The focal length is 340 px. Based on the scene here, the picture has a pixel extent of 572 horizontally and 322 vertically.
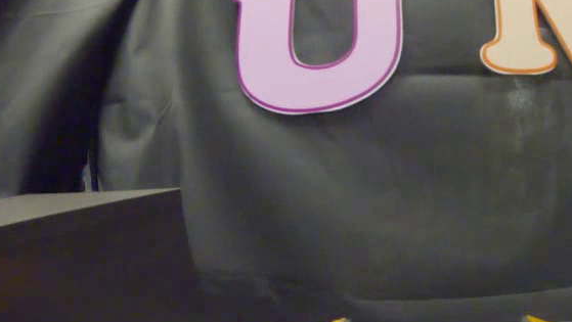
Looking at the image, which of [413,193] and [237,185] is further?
[237,185]

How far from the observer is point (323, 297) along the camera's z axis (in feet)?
1.219

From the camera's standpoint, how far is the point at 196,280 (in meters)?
0.447

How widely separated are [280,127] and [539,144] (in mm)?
293

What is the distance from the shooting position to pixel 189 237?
45.3 cm

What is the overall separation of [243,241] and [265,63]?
24.7 centimetres

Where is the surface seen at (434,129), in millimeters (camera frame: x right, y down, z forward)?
(152, -40, 325)

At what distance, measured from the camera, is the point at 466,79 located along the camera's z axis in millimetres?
310

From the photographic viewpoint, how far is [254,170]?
41.1 cm

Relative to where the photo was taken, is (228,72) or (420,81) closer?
(420,81)

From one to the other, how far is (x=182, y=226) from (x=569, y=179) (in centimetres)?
49.5

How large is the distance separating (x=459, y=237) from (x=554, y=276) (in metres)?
0.130

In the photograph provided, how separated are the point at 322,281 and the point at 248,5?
1.368ft

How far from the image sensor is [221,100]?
0.437 m

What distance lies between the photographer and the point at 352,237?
0.360 meters

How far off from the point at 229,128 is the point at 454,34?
11.64 inches

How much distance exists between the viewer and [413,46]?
333 mm

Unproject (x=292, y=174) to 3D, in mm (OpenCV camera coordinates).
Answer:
(7, 17, 390)

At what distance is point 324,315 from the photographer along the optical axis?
0.369m

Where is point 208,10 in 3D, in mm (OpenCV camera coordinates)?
(-148, -254, 466)

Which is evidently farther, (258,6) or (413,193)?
(258,6)
